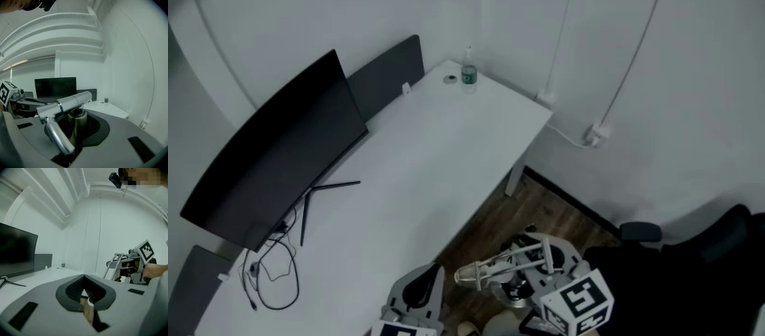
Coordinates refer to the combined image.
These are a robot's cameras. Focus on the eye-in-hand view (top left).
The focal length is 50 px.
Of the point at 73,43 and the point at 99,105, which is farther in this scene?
the point at 73,43

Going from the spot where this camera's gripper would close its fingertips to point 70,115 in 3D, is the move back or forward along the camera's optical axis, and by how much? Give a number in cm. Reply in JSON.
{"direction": "back", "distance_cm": 2.9}

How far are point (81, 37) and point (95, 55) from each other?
48.1 centimetres

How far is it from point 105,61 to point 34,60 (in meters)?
1.668

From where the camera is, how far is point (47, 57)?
86.9 centimetres

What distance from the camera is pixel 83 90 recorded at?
0.861 metres

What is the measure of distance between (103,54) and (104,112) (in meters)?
1.122

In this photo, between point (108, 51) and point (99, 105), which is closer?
point (99, 105)

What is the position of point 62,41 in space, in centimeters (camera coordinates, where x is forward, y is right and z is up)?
(79.2, -42.9, 89.1)

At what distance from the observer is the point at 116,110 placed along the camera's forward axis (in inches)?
22.65

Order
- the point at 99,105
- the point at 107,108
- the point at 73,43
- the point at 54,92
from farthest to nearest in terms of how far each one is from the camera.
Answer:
the point at 73,43 > the point at 99,105 > the point at 107,108 > the point at 54,92

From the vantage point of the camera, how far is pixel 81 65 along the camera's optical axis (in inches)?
35.80

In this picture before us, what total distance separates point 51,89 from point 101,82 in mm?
921

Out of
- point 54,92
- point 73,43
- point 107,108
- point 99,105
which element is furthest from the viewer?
point 73,43

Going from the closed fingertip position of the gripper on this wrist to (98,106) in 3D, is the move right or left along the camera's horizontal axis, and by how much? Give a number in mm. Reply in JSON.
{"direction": "right", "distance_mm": 250}

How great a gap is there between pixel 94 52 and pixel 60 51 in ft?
2.362

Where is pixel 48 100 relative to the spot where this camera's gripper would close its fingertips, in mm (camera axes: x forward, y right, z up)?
(469, -474, -180)

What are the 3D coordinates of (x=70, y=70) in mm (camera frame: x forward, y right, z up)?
(859, -238, 254)

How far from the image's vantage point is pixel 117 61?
2.549 feet

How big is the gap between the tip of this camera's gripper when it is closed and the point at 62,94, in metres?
0.601

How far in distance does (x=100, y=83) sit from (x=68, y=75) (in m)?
0.674

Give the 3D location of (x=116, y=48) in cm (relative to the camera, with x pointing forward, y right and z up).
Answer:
(74.1, 61.4, 65.1)

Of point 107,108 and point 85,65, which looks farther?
point 85,65

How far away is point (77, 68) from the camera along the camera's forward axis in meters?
0.889

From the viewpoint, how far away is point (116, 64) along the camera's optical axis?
794mm

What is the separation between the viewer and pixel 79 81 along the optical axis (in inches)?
35.54

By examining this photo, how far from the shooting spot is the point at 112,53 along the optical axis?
32.71 inches
